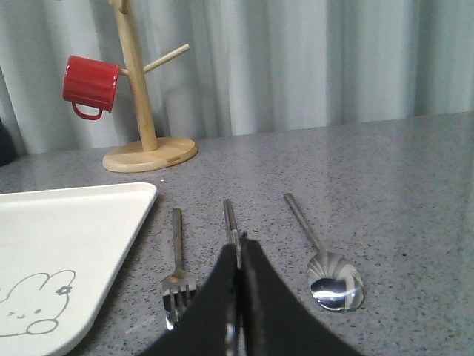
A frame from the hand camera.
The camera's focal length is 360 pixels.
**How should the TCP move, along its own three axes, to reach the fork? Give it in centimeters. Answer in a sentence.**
Expressed in the hand's own frame, the displacement to the fork is 4.3 cm left, 9.4 cm down and 11.1 cm forward.

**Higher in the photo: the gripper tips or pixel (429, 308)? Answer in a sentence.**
In the photo, the gripper tips appear higher than pixel (429, 308).

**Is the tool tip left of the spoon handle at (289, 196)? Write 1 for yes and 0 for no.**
1

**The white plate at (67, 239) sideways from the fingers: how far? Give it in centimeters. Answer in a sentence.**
For the fingers to line up with the white plate, the hand should shift 16.9 cm left.

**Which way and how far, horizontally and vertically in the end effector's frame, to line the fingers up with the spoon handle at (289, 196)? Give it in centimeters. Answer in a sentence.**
The sideways and vertical offset from the gripper's axis to the spoon handle at (289, 196) is 5.5 cm right and 9.8 cm down.

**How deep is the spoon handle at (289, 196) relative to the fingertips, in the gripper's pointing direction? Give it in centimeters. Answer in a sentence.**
The approach-axis offset between the TCP and the spoon handle at (289, 196) is 26.7 cm.

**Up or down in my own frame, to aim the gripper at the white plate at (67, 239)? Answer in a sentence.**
In the gripper's own frame, pointing straight at the white plate at (67, 239) requires the gripper to move down.

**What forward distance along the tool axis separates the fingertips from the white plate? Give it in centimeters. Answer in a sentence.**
Projected onto the approach axis, the distance from the fingertips to the white plate comes to 21.4 cm.

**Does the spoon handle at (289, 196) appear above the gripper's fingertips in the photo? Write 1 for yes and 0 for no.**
1.

